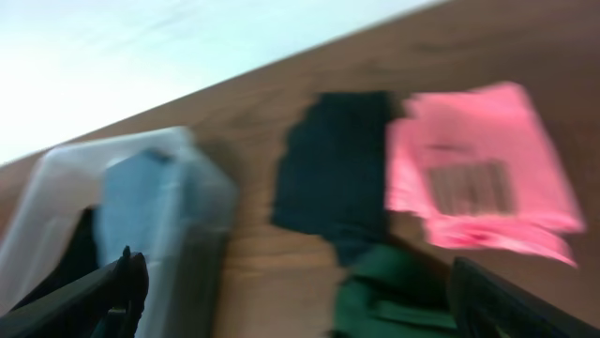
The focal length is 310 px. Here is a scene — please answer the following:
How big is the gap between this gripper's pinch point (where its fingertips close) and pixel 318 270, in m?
0.278

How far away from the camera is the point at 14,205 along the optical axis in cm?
68.7

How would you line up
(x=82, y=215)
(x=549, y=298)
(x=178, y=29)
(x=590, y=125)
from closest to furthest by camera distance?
1. (x=549, y=298)
2. (x=590, y=125)
3. (x=82, y=215)
4. (x=178, y=29)

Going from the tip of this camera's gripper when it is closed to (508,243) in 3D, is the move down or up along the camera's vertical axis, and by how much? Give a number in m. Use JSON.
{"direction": "down", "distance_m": 0.034}

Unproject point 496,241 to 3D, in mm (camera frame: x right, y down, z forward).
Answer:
(181, 67, 274)

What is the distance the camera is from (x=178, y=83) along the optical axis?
0.570m

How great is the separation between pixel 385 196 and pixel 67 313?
31.9 cm

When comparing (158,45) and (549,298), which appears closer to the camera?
(549,298)

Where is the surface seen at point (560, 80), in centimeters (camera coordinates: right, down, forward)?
(29.1, -9.7, 33.4)

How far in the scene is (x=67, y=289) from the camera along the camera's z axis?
0.069 metres

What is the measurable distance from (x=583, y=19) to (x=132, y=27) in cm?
59.3

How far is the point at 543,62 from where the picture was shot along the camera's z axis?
0.348 meters

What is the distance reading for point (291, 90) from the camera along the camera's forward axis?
489mm

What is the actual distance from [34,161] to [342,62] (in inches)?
30.26

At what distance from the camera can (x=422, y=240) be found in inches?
12.83

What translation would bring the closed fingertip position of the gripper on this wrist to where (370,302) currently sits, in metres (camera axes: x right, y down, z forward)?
(0.073, 0.099, 0.205)

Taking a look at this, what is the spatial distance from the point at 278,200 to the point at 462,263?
1.058ft

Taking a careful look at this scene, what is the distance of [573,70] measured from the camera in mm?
332

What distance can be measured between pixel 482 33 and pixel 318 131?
25.2cm

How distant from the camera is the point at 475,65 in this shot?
381mm

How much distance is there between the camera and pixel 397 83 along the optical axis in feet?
1.365

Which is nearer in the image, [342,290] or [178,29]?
[342,290]

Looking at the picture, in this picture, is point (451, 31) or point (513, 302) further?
point (451, 31)

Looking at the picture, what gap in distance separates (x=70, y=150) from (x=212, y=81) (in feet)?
0.842

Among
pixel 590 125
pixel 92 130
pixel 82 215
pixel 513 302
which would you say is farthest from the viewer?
pixel 92 130

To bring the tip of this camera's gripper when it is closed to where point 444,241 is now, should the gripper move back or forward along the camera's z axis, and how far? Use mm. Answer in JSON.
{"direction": "forward", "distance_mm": 195}

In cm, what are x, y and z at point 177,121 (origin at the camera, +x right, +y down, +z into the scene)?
(-22.6, -8.7, 57.4)
